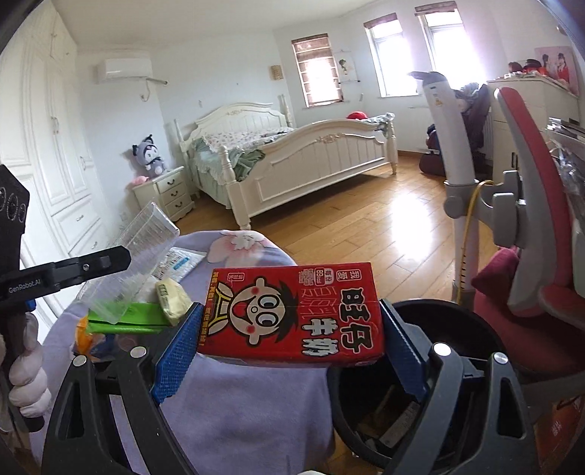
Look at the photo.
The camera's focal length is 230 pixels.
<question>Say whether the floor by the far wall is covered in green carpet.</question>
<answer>No, the floor there is brown and looks like wood.</answer>
<question>What distance is there between the spot at pixel (292, 311) and the spot at pixel (390, 201) in m? A rough figure will do.</question>
<answer>1.9</answer>
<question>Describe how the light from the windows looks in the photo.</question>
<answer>Bright daylight comes through the windows, and the panes at the upper right look washed out.</answer>
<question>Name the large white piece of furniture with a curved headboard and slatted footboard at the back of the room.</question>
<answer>It is a bed.</answer>
<question>Where along the depth axis is the spot at pixel (253, 46), counting from the camera in m? A rough figure will do.</question>
<answer>2.9</answer>
<question>Give an estimate of the distance between the spot at pixel (218, 72) and the spot at pixel (482, 167). Measure in m. A rough figure will do.</question>
<answer>3.8</answer>
